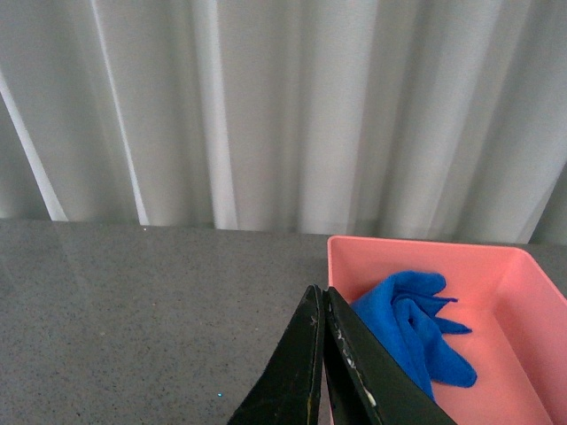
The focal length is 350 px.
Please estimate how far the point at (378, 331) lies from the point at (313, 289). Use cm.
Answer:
Around 28.9 centimetres.
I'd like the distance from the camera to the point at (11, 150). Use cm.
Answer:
Around 61.1 centimetres.
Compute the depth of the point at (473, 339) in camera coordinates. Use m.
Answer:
Around 0.446 metres.
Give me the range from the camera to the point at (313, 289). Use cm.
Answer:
Around 9.7 centimetres.
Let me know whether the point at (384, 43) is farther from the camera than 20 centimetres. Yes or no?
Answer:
Yes.
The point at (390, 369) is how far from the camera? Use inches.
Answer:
Around 2.7 inches.
